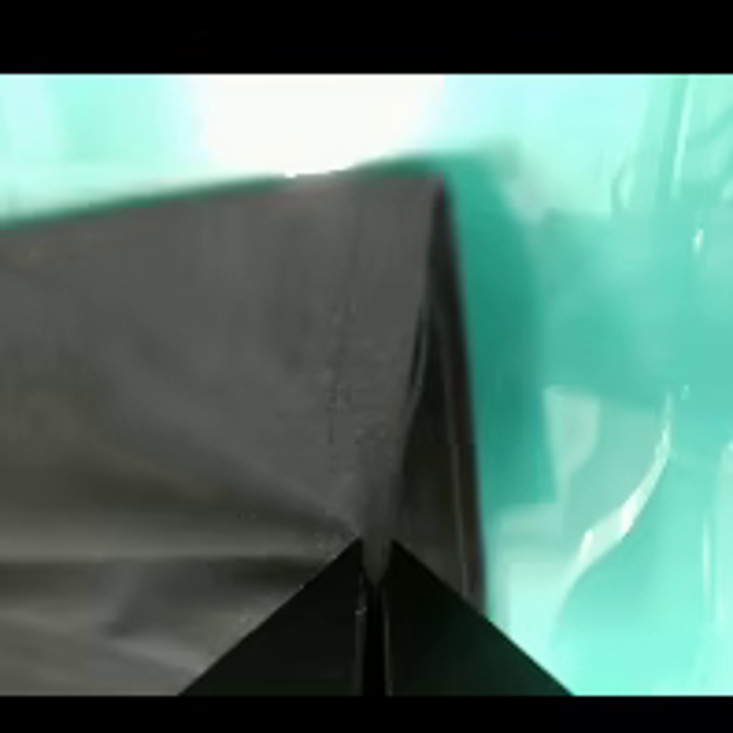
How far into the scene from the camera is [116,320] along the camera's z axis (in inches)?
8.72

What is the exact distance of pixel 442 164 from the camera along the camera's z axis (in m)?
0.187

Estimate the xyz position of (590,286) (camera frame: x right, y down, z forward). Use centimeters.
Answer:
(4.8, -1.7, 18.8)

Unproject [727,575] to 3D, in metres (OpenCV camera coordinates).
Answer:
(0.087, 0.050, 0.205)

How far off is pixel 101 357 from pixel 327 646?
0.136m

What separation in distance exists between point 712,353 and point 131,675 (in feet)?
0.649

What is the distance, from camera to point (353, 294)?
0.201 m

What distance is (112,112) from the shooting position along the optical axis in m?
0.204

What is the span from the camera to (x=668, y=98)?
0.561ft

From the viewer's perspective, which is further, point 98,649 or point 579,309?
point 98,649

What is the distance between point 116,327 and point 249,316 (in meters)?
0.039

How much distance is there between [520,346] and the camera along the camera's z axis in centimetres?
19.7

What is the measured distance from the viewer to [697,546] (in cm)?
20.4

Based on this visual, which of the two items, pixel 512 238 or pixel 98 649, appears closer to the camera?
pixel 512 238

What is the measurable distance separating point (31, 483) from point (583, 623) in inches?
6.43

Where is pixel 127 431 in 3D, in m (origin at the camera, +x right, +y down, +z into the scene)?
(-0.066, 0.018, 0.232)

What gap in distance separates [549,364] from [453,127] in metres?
0.057

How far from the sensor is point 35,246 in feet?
0.730

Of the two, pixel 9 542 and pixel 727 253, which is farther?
pixel 9 542

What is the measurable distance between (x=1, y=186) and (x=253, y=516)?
0.108 meters

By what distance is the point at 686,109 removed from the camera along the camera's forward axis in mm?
171
